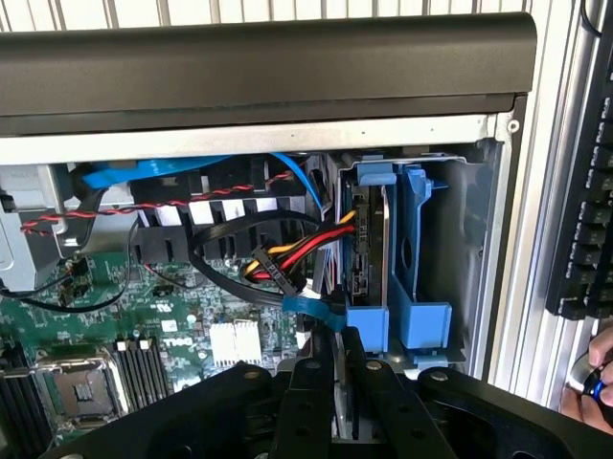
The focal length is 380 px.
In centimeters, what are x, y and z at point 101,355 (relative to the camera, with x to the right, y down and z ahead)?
(-19.4, 11.5, 35.3)

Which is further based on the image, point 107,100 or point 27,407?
point 27,407

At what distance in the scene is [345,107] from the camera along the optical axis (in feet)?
0.480

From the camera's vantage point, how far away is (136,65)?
0.455 feet

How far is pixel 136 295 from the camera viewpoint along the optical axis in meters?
0.335

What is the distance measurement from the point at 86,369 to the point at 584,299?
1.553 feet

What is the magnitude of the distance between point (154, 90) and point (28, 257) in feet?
0.539

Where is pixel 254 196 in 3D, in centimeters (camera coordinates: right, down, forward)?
(-3.1, -2.2, 22.5)

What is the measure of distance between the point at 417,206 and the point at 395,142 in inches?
2.21

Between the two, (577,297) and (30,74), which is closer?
(30,74)

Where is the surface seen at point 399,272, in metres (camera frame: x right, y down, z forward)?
(0.059, 0.024, 0.236)

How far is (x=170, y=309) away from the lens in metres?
0.341

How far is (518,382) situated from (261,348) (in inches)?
11.35

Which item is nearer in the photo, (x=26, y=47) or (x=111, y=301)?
(x=26, y=47)

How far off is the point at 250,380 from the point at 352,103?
0.106 metres

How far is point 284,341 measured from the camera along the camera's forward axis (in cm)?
35.7

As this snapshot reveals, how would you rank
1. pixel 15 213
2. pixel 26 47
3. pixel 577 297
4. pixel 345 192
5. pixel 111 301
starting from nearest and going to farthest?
pixel 26 47 < pixel 345 192 < pixel 15 213 < pixel 111 301 < pixel 577 297

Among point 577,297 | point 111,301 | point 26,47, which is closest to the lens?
point 26,47

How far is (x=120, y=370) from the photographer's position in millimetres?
357

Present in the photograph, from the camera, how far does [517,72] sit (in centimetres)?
14.3

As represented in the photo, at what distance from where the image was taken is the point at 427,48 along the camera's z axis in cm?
14.1

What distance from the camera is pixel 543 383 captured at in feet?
1.364

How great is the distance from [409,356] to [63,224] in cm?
18.7
